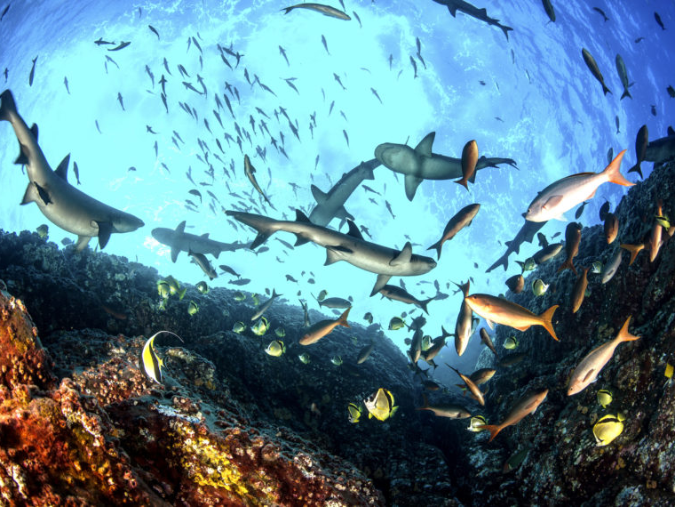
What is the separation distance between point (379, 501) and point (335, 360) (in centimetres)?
444

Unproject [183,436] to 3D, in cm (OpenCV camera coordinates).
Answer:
(-135, 161, 283)

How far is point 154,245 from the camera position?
190 feet

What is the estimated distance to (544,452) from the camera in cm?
489

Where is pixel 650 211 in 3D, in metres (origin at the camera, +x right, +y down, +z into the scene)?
(5.94, -0.80, 5.86)

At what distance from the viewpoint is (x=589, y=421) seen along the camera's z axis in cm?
454

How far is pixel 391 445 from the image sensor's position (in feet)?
21.6

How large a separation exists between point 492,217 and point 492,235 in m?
3.99

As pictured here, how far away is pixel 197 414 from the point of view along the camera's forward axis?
121 inches

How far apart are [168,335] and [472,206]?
7.71 metres

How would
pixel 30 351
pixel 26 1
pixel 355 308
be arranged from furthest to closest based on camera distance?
1. pixel 355 308
2. pixel 26 1
3. pixel 30 351

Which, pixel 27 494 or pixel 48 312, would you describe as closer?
pixel 27 494

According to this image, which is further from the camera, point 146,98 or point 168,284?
point 146,98

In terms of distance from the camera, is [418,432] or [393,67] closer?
[418,432]

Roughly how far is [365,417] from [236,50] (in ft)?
124

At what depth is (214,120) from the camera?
4115 cm

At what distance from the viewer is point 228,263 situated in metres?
64.9

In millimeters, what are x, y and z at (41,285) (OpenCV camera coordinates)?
(-5729, 629, 6302)

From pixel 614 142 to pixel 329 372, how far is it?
36.2m

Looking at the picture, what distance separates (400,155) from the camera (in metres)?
5.85

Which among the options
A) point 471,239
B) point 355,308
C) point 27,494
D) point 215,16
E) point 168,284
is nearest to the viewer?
point 27,494

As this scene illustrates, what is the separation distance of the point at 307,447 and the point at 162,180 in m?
49.1

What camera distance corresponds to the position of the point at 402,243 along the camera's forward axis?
53.9 meters
